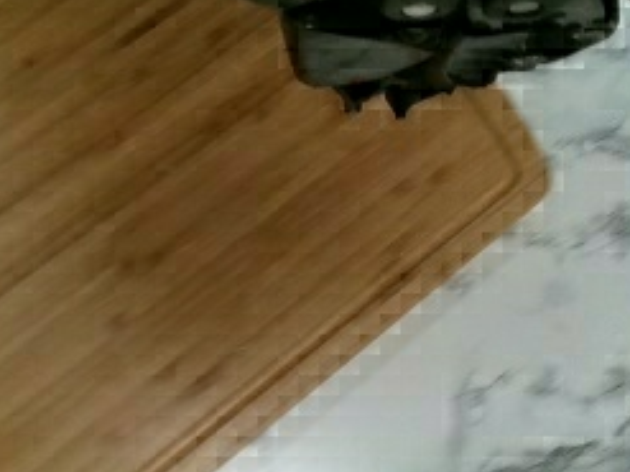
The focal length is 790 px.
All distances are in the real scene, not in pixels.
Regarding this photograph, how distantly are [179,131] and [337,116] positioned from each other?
0.085 meters

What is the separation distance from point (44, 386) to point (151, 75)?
0.570 ft

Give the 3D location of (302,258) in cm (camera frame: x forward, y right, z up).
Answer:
(40.5, -0.7, -1.2)

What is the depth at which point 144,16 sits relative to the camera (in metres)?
0.431

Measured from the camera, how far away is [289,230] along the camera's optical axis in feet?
1.339

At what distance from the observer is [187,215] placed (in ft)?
1.329

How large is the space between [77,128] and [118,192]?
42 millimetres

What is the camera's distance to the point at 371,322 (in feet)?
1.313

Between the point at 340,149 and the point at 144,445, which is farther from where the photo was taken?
the point at 340,149

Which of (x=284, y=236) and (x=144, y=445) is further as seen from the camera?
(x=284, y=236)

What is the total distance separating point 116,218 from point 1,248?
0.198 ft

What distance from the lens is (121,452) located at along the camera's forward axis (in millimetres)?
372

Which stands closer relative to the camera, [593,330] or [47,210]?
[47,210]

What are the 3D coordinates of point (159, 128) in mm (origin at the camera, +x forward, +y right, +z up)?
(416, -83, 57)

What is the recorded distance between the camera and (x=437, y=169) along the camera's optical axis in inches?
16.72

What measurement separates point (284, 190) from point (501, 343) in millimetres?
139

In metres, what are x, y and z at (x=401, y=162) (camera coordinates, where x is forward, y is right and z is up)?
(0.424, 0.046, 0.039)

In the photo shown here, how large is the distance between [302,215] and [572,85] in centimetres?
17.6

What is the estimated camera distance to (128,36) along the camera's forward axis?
0.427 meters

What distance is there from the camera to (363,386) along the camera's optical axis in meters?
0.408

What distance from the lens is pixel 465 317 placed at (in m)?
0.424
